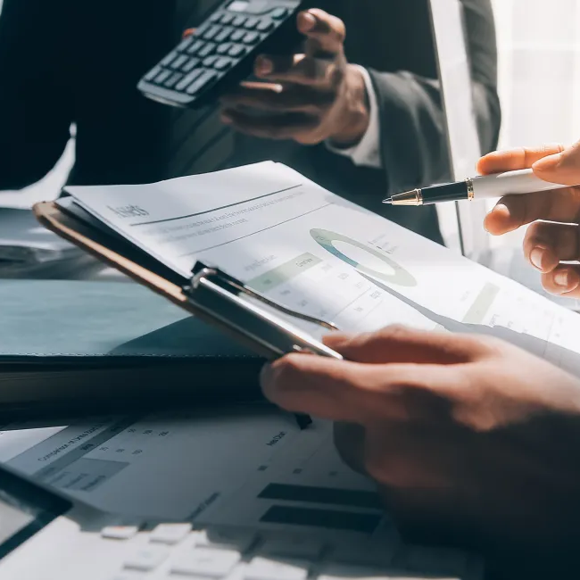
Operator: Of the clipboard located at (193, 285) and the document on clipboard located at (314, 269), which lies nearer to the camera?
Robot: Of the clipboard located at (193, 285) and the document on clipboard located at (314, 269), the lower depth value goes to the clipboard.
